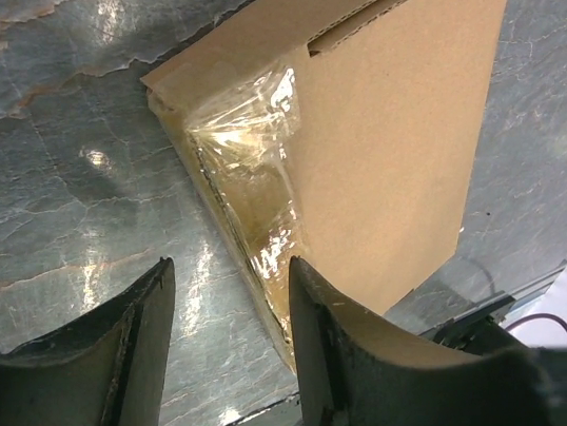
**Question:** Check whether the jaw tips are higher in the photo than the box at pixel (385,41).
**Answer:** no

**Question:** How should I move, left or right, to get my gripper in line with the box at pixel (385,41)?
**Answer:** right

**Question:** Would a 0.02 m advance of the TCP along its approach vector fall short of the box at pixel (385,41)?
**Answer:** yes

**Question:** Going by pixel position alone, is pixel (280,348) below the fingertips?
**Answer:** yes

